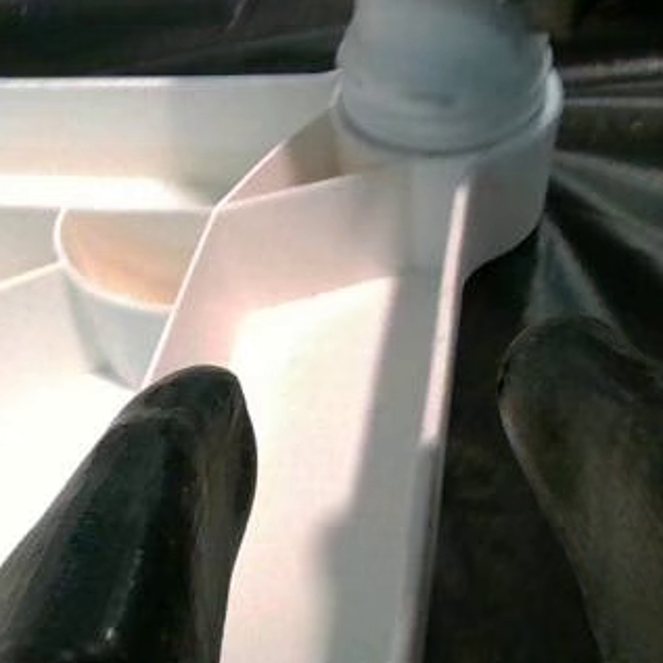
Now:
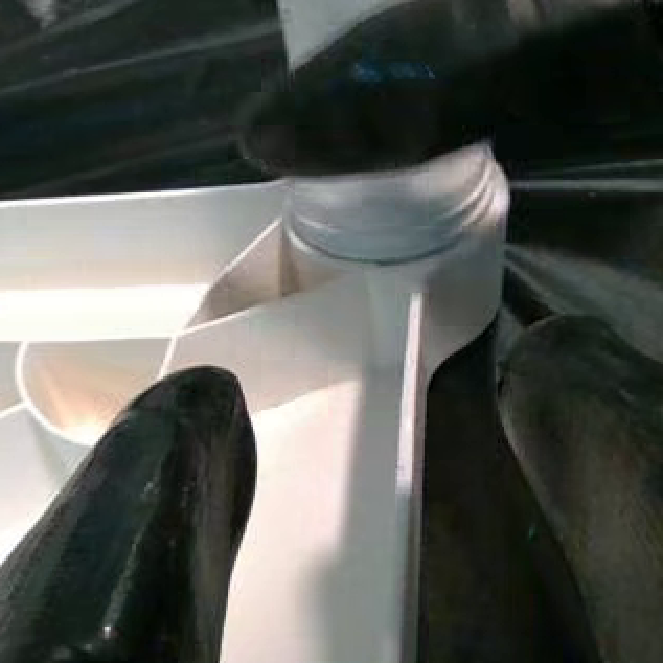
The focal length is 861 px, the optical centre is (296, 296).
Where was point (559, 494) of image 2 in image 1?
on the gripper
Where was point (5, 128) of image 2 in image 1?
[50, 18]
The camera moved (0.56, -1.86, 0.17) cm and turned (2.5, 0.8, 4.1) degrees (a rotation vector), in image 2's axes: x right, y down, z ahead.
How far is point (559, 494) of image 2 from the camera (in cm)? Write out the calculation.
Match in image 1: it moves with the camera, so can't triangulate
Depth by eye ≈ 9.1 cm
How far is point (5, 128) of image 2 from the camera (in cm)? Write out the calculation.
Match in image 1: (50, 18)
Lens distortion: small
Without the rotation = (50, 18) rotated by (-2.5, -0.8, -4.1) degrees = (22, 76)
Shift in y = 76 - 128 = -52 px
Pixels from centre = 76 - 296 = -220 px
Depth = (focal length · move down - pixels from centre · move ahead) / shift = (861 · (-1.86) - (-220) · 0.17) / (-52) = (-1601.46 - (-37.4)) / (-52) = -1564.06 / (-52) = 30.1 cm
